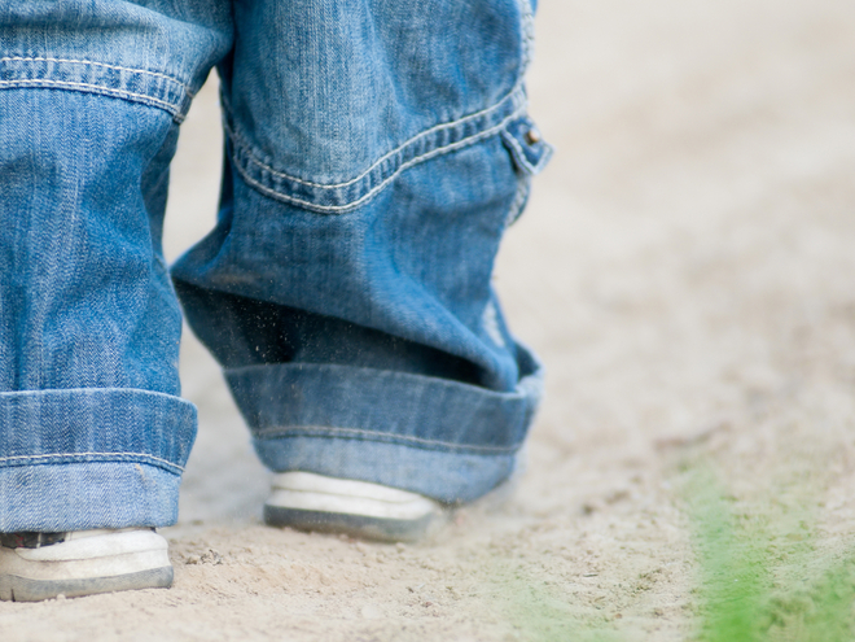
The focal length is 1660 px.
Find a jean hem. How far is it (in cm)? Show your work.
Location: (384, 436)
Edge pixels: (239, 407), (524, 439)
Span in pixels = sqrt((524 - 239)^2 + (439 - 407)^2) = 287 px
True span: about 13.2 cm
Distance from the camera = focal length * true span / span in pixels = 1660 * 13.2 / 287 = 76.3 cm
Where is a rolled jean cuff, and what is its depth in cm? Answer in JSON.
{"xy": [38, 457], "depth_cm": 61.6}
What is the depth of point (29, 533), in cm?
62.2
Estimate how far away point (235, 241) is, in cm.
72.8
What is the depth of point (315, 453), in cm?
76.0
